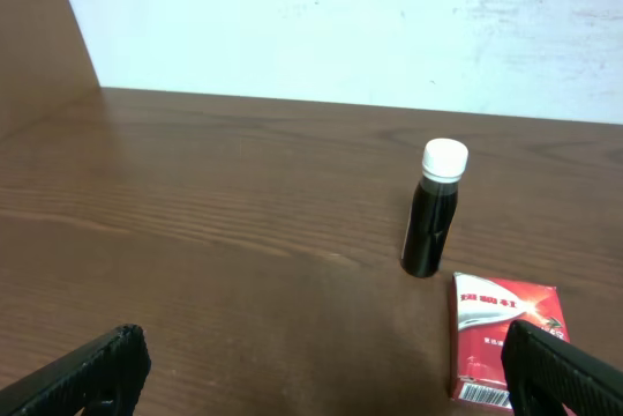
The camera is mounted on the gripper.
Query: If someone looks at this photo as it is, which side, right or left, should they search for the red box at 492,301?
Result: Right.
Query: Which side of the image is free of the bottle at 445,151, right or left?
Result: Left.
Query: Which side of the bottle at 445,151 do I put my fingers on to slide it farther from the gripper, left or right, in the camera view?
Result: Left.
